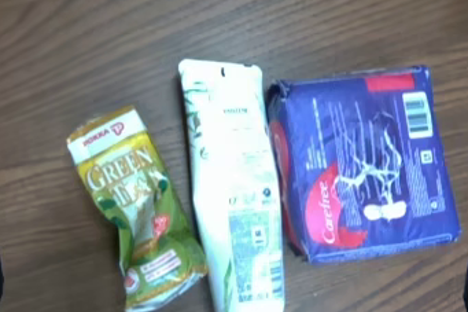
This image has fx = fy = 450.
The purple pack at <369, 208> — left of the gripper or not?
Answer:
No.
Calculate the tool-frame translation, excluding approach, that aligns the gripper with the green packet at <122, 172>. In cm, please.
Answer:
Move 6.9 cm to the left and 9.8 cm down.
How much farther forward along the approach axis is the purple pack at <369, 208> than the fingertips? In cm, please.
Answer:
The purple pack at <369, 208> is 17.2 cm ahead.
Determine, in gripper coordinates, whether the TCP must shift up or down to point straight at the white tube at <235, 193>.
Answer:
To aim directly at the white tube at <235, 193>, the end effector must shift, in its own frame, down.
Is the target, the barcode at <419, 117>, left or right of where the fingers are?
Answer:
My answer: right.
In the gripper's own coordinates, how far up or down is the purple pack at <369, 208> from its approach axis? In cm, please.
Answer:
The up/down move of the end effector in its own frame that lines it up with the purple pack at <369, 208> is 12.3 cm down.
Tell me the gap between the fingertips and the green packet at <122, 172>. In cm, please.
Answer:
About 21.5 cm from the green packet at <122, 172>.
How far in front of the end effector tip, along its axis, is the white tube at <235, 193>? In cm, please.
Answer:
18.7 cm along the approach axis.
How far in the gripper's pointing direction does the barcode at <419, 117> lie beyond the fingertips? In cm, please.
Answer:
Still 21.4 cm.
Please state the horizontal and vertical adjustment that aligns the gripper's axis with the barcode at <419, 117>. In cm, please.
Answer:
The in-plane displacement from the gripper axis to the barcode at <419, 117> amounts to 13.9 cm to the right and 7.5 cm down.
